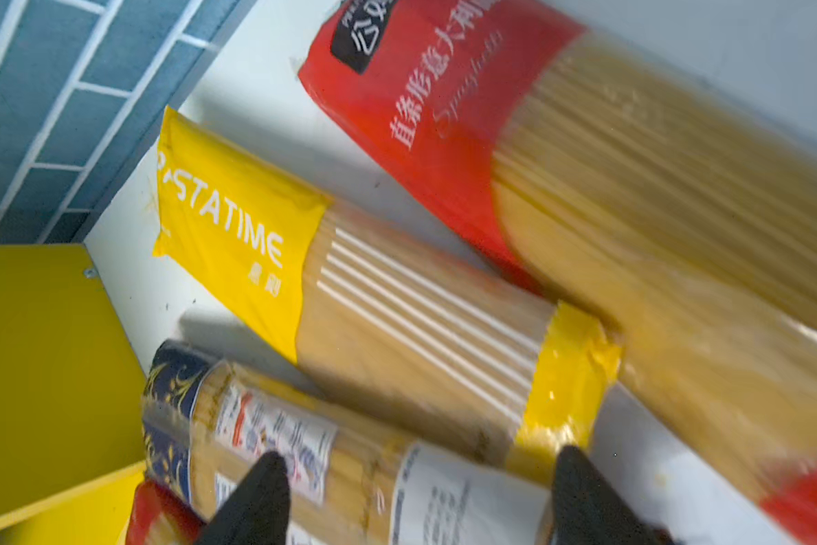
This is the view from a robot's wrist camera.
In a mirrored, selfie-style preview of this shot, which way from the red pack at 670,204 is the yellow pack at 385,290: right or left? right
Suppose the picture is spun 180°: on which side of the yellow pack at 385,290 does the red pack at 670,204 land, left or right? left
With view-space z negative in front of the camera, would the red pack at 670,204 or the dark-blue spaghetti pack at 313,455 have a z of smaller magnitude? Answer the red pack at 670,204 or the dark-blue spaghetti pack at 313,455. the red pack
